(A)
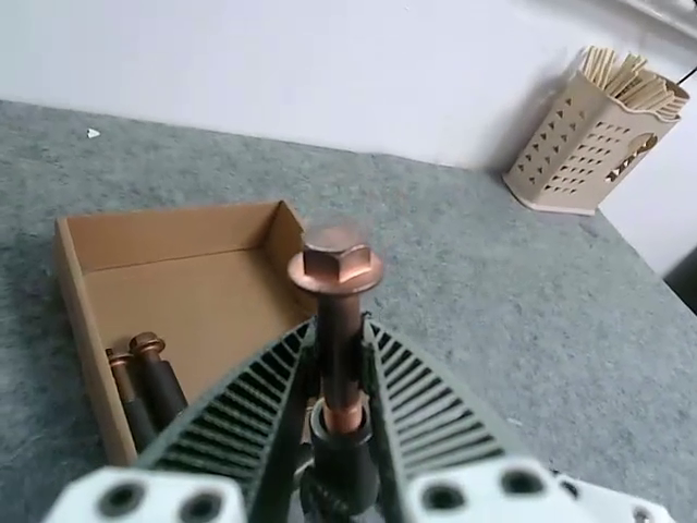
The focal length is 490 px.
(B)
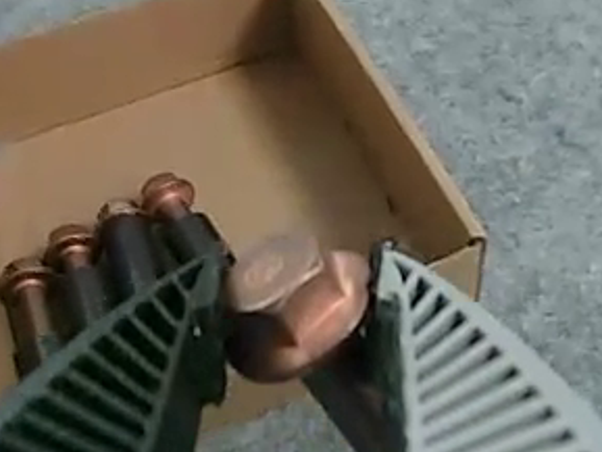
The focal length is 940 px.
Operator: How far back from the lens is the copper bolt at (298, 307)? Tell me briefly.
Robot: 12.3 centimeters from the camera.
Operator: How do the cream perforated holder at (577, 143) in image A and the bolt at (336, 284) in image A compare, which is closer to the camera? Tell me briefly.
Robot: Looks like the bolt.
